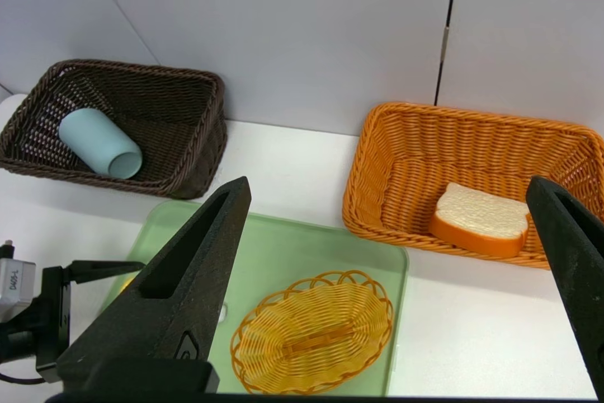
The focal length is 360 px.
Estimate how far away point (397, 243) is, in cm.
40.0
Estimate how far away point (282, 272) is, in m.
0.480
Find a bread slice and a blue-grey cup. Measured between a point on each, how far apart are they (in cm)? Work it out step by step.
Bread slice: at (478, 227), depth ≈ 38.0 cm
Blue-grey cup: at (100, 143), depth ≈ 51.2 cm
Gap across the image ≈ 50.3 cm
Depth gap = 51.2 - 38.0 = 13.2 cm
Straight-line distance = √(gap across the image² + depth gap²) = √(50.3² + 13.2²) = 52.0 cm
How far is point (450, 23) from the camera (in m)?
0.373
